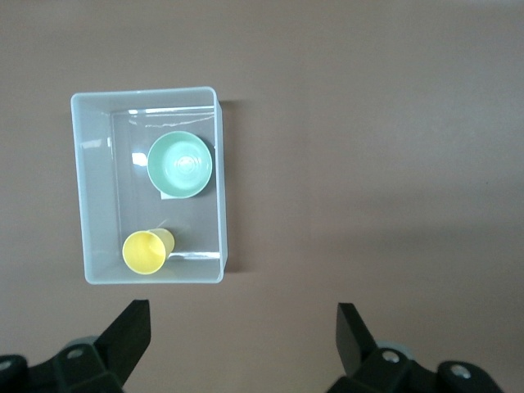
the yellow cup offset from gripper (L/R) (cm; count right as positive): -20.0
